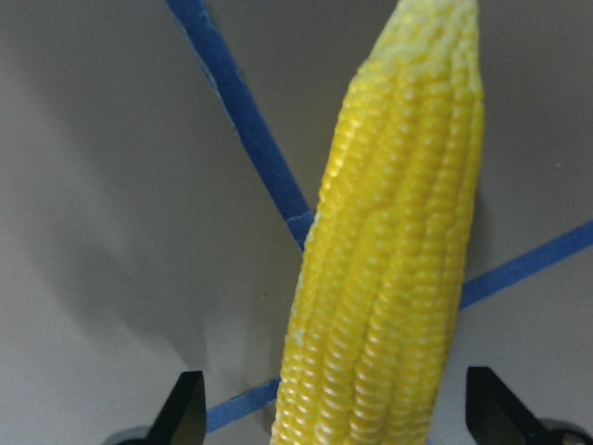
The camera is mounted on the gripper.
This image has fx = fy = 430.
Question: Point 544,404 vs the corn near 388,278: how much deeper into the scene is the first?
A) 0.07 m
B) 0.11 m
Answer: A)

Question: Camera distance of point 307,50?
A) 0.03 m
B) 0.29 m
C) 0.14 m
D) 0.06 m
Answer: C)

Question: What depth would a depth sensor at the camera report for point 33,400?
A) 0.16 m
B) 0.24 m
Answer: A)

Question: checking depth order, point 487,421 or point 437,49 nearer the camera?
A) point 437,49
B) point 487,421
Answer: A)

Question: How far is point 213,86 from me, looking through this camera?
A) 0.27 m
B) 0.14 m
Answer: B)

